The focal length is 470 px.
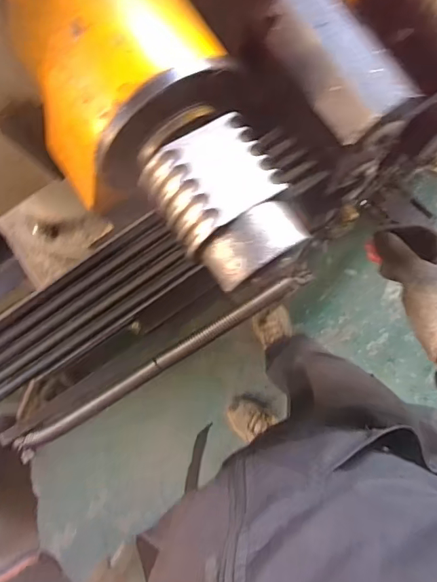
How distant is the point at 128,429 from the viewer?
1.515 m

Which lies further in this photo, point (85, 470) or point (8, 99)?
point (85, 470)

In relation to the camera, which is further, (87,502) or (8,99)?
(87,502)

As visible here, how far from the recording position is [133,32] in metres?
0.308

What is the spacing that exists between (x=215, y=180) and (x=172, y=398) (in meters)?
1.294

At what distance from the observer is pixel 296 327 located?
145.6 cm

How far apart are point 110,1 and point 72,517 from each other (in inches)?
59.99

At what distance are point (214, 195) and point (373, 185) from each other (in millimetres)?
1154

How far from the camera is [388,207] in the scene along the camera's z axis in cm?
144.8

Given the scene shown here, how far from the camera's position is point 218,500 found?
401mm

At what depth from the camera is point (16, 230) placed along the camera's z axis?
0.863 meters

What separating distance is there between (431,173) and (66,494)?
1.511 m

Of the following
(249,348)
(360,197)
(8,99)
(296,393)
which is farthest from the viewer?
(249,348)

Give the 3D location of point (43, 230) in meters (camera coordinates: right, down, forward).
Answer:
(-0.310, -0.107, 0.828)

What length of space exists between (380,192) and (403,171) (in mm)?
88

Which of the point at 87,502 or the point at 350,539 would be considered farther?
the point at 87,502

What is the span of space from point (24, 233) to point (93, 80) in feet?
2.051

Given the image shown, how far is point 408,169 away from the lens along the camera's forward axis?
1391 mm

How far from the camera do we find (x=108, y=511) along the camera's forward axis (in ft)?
4.881

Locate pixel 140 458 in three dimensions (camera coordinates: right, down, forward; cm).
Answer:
(-25.1, 54.1, 151.0)

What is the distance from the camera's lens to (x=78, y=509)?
1.474 metres

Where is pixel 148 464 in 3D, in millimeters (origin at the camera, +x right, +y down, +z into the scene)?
(-225, 561, 1510)

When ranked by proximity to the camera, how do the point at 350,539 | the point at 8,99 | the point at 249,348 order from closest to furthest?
1. the point at 350,539
2. the point at 8,99
3. the point at 249,348
